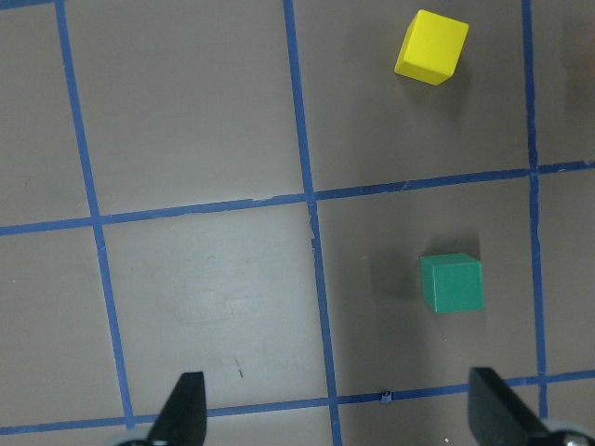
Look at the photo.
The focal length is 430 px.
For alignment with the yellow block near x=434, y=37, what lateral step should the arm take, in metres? 0.110m to the right.
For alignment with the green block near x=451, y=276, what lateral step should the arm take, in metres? 0.134m to the right.
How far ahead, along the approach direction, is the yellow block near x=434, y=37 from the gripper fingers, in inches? 10.4in in the pointing direction.
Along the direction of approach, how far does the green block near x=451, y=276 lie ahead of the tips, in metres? 0.263m forward.
